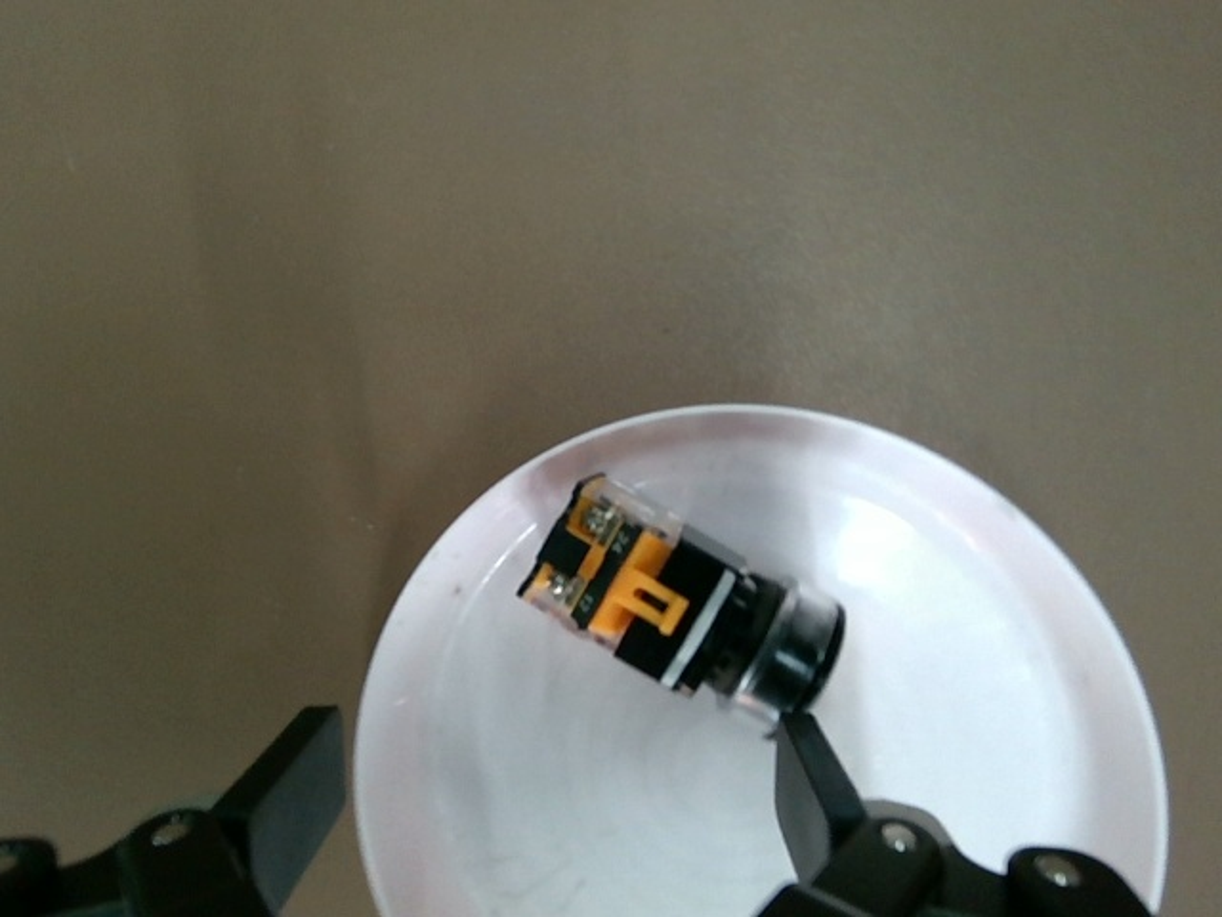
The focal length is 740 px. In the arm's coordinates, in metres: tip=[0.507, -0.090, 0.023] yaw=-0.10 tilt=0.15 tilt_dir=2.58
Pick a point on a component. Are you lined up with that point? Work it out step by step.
Component: pixel (625, 574)
Going straight down, the gripper lands at: (585, 692)
Error right in the picture: about 0.014 m
Error up in the picture: about 0.037 m
Picture right, in the arm's axes = (cos(yaw), sin(yaw)) = (cos(-0.10), sin(-0.10)) = (0.995, -0.100)
Picture up, in the arm's axes = (-sin(yaw), cos(yaw)) = (0.100, 0.995)
Move = error right * picture right + error up * picture up = 0.014 * (0.995, -0.100) + 0.037 * (0.100, 0.995) = (0.018, 0.035) m
Target = tip + move = (0.507, -0.090) + (0.018, 0.035) = (0.525, -0.055) m
Length of the move = sqrt(0.018^2 + 0.035^2) = 0.039 m
Lined up (within 0.02 m)? 0.039 >= 0.02, so no
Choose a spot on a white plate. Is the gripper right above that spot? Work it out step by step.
White plate: pixel (537, 782)
Going straight down, the gripper lands at: (585, 692)
Error right in the picture: about -0.014 m
Error up in the picture: about -0.024 m
Picture right, in the arm's axes = (cos(yaw), sin(yaw)) = (cos(-0.10), sin(-0.10)) = (0.995, -0.100)
Picture up, in the arm's axes = (-sin(yaw), cos(yaw)) = (0.100, 0.995)
Move = error right * picture right + error up * picture up = -0.014 * (0.995, -0.100) + (-0.024) * (0.100, 0.995) = (-0.016, -0.022) m
Target = tip + move = (0.507, -0.090) + (-0.016, -0.022) = (0.491, -0.112) m
Length of the move = sqrt((-0.016)^2 + (-0.022)^2) = 0.027 m
Lined up (within 0.02 m)? 0.027 >= 0.02, so no
